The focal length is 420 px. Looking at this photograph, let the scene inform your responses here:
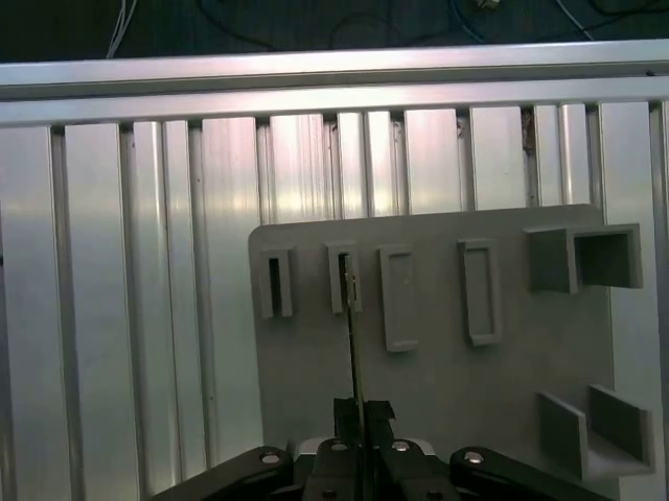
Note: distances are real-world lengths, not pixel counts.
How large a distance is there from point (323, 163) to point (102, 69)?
0.457 ft

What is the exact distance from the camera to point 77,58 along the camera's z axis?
3.438 ft

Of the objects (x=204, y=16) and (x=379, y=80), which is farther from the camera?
(x=204, y=16)

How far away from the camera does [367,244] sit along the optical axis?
0.767 feet

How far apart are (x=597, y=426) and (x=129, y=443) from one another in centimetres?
26.8

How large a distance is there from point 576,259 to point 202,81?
0.24 m

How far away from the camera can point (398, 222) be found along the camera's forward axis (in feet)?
0.77

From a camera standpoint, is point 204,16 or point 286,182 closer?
point 286,182

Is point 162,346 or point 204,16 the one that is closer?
point 162,346

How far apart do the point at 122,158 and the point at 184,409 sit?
153mm

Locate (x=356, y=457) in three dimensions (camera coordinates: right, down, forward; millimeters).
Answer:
(7, 56, 114)

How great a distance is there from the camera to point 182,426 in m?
0.24

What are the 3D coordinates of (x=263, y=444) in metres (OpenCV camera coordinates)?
(-0.039, 0.107, 0.234)

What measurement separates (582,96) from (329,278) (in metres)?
0.19

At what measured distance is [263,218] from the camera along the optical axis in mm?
246

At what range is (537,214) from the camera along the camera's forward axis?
0.24 meters

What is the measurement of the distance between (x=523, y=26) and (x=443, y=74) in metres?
1.06

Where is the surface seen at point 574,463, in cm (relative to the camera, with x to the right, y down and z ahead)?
(12.1, 10.4, 20.5)

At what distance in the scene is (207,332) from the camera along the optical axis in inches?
9.58

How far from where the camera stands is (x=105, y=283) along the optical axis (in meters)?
0.24

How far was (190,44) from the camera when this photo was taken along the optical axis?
1049 mm
